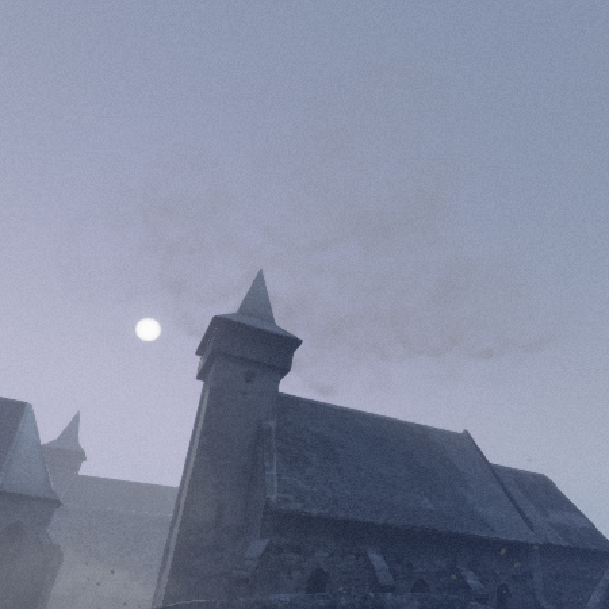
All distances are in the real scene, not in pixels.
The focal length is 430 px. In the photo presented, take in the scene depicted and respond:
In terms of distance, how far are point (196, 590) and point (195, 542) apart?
1.63 metres

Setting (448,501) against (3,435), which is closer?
(448,501)

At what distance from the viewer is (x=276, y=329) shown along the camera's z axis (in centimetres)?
2184

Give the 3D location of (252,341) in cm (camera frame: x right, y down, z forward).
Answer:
(-236, 201, 2074)

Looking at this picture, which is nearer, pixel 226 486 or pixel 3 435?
pixel 226 486

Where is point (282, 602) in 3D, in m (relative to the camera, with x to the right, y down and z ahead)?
(-0.56, 7.70, 10.33)

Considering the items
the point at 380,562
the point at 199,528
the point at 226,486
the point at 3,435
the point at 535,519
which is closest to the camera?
the point at 380,562

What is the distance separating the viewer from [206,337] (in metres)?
22.0

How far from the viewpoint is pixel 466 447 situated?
77.5 ft

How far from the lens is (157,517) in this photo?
126 feet

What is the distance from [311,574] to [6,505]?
14176 millimetres

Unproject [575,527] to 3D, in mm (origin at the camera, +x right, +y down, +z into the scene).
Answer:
(14593, 12102, 20731)

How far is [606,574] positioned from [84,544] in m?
35.2

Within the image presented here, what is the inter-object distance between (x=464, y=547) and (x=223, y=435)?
1136 centimetres

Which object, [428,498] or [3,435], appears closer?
[428,498]

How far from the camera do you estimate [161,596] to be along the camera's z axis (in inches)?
591

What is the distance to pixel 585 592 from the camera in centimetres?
1826

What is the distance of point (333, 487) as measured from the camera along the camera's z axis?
1681 cm

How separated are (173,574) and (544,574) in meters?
16.4

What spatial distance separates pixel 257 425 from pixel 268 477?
3301 millimetres

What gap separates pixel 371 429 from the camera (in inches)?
860

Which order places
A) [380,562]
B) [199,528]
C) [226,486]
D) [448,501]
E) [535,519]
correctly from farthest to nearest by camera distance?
[535,519]
[448,501]
[226,486]
[199,528]
[380,562]

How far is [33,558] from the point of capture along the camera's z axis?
64.6ft
